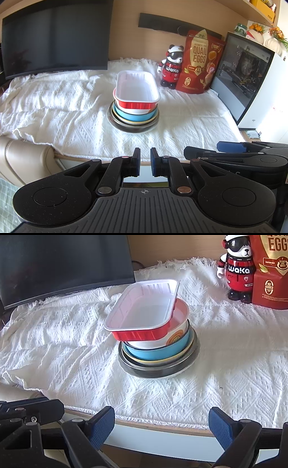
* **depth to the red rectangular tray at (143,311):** 420 mm
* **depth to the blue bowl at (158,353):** 386 mm
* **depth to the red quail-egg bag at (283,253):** 425 mm
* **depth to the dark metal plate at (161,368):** 400 mm
